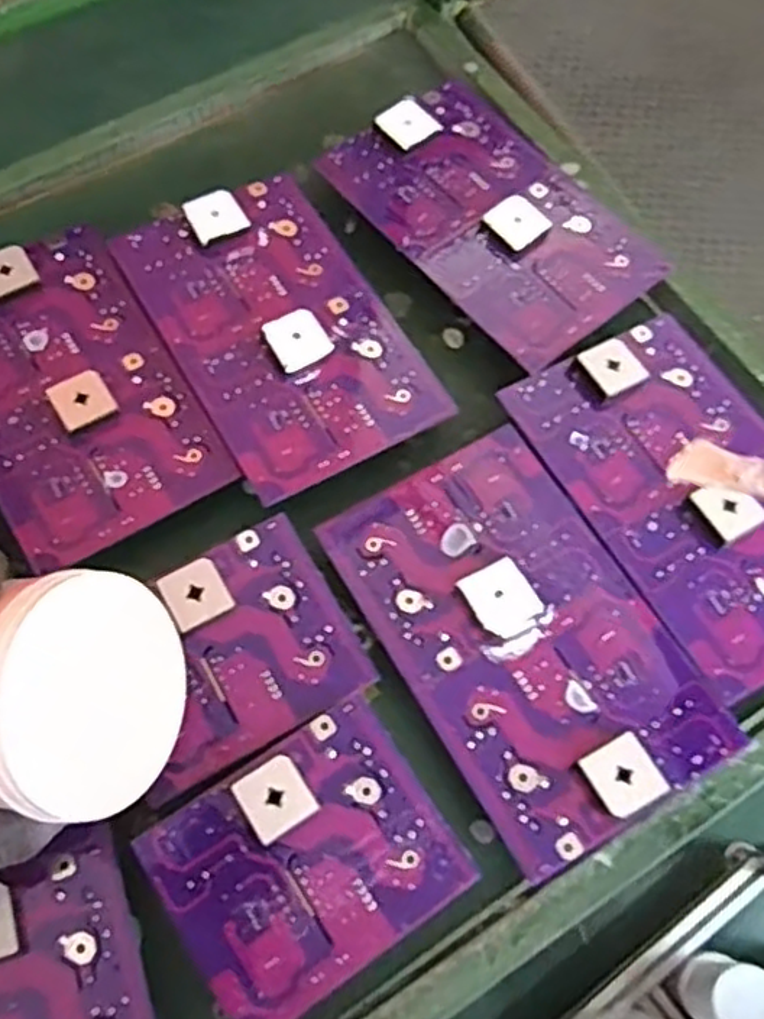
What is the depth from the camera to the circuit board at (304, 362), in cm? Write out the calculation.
Edge pixels: (179, 215), (333, 477)
True span across the view ~ 17.9 cm
Span in the image = sqrt((333 - 179)**2 + (477 - 215)**2) = 304 px
Focal length ~ 860 px
Depth = focal length * true span / span in the image = 860 * 17.9 / 304 = 50.6 cm
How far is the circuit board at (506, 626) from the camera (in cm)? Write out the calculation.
Edge pixels: (425, 467), (639, 812)
True span across the view ~ 20.5 cm
Span in the image = sqrt((639 - 425)**2 + (812 - 467)**2) = 406 px
Depth = focal length * true span / span in the image = 860 * 20.5 / 406 = 43.4 cm
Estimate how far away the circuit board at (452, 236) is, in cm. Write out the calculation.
Edge pixels: (364, 129), (587, 338)
True span across the view ~ 19.2 cm
Span in the image = sqrt((587 - 364)**2 + (338 - 129)**2) = 306 px
Depth = focal length * true span / span in the image = 860 * 19.2 / 306 = 54.0 cm
